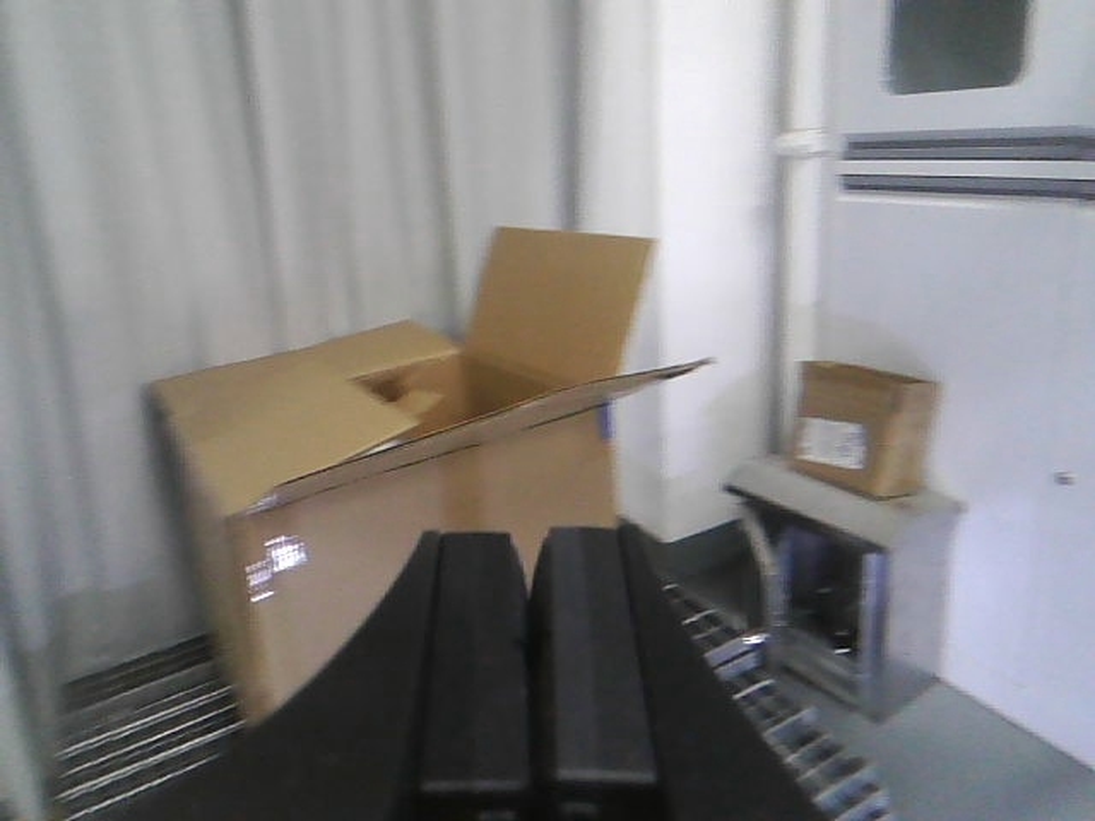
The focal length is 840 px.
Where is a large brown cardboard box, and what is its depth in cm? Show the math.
Position in the image: (864, 418)
Endpoints: (850, 489), (871, 369)
Size in the image = √((871 - 850)² + (489 - 369)²) = 122 px
Actual size ≈ 20.6 cm
Depth = focal length × actual size / size in the image = 840 × 20.6 / 122 = 141.8 cm
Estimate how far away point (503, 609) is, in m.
0.091
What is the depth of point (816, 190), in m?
1.574
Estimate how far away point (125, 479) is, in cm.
144.2
